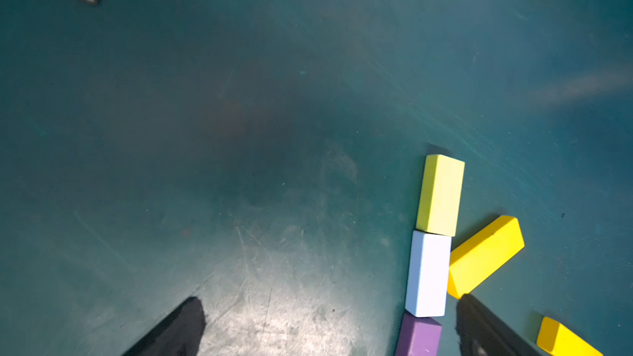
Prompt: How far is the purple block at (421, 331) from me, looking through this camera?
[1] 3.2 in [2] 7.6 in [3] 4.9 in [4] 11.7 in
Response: 2

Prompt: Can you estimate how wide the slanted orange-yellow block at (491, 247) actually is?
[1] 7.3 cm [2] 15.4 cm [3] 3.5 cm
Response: 3

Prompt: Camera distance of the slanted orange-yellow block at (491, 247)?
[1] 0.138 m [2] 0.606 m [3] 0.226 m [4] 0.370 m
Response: 3

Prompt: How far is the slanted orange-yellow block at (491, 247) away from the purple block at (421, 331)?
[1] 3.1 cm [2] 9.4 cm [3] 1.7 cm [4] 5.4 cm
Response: 2

